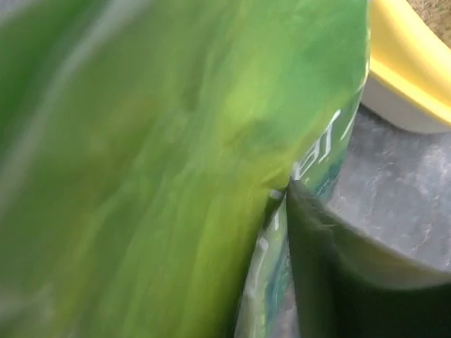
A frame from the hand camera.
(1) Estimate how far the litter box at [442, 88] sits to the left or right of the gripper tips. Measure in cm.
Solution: right by 15.5 cm
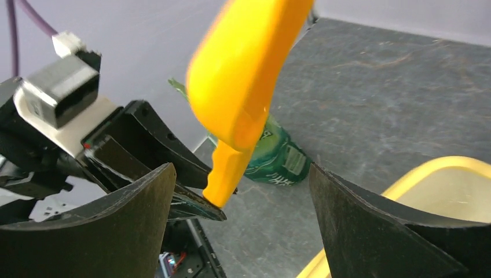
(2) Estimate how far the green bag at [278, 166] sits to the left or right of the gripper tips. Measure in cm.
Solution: right by 7.1 cm
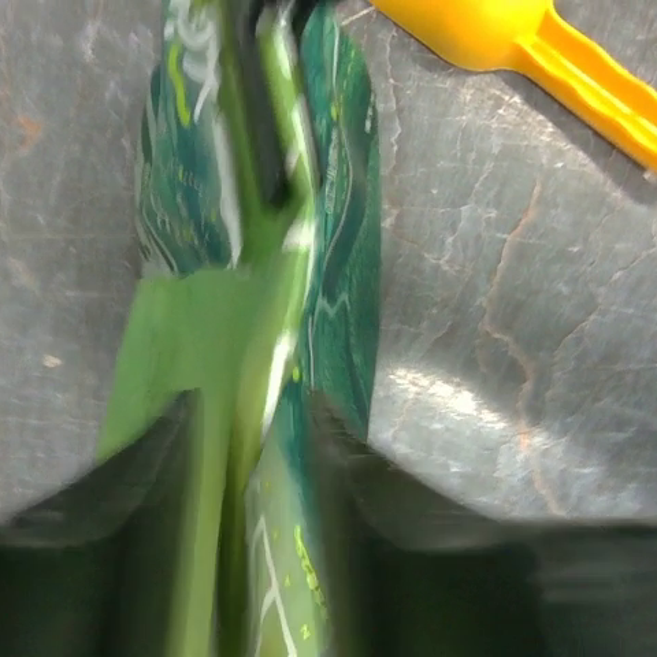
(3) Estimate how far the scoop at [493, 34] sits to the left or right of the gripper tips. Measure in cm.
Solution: right by 10.8 cm
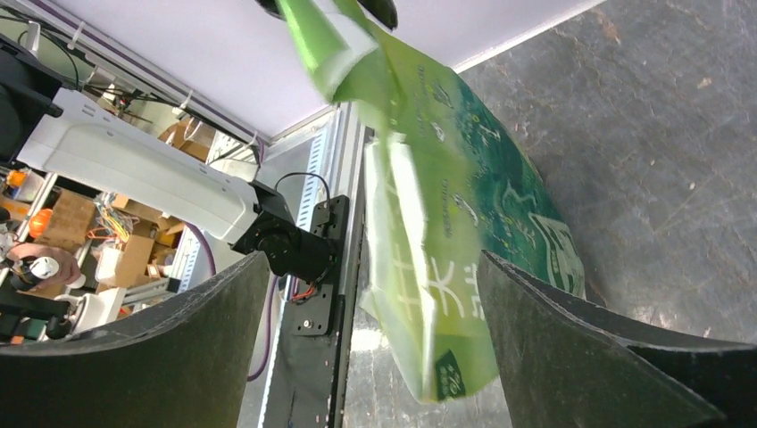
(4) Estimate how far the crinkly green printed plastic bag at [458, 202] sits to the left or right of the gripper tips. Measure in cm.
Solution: right by 4.6 cm
